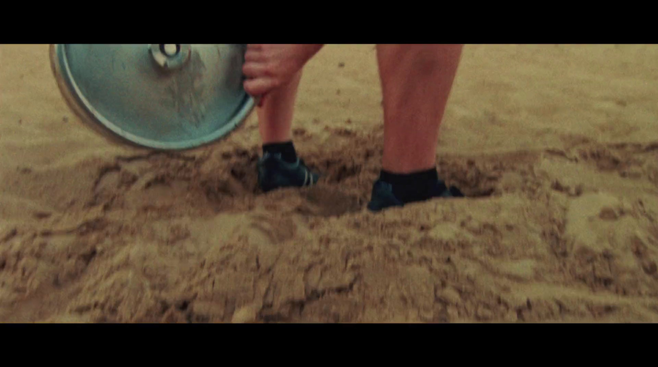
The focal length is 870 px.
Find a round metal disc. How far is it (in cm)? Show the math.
Pixel: (155, 91)
Edge pixels: (56, 77), (254, 103)
Apparent span = √((254 − 56)² + (103 − 77)²) = 200 px
Physical span ≈ 39.6 cm
Depth = focal length × physical span ÷ apparent span = 870 × 39.6 ÷ 200 = 172.3 cm
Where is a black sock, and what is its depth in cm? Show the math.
Pixel: (413, 184)
Edge pixels: (380, 179), (436, 185)
Apparent span = √((436 − 380)² + (185 − 179)²) = 56 px
Physical span ≈ 12.0 cm
Depth = focal length × physical span ÷ apparent span = 870 × 12.0 ÷ 56 = 186.4 cm
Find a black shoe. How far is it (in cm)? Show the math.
Pixel: (391, 200)
Edge pixels: (370, 199), (460, 190)
Apparent span = √((460 − 370)² + (199 − 190)²) = 90 px
Physical span ≈ 18.9 cm
Depth = focal length × physical span ÷ apparent span = 870 × 18.9 ÷ 90 = 182.7 cm
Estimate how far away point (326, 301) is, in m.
1.487
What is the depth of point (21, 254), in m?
1.626
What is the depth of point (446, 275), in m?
1.530
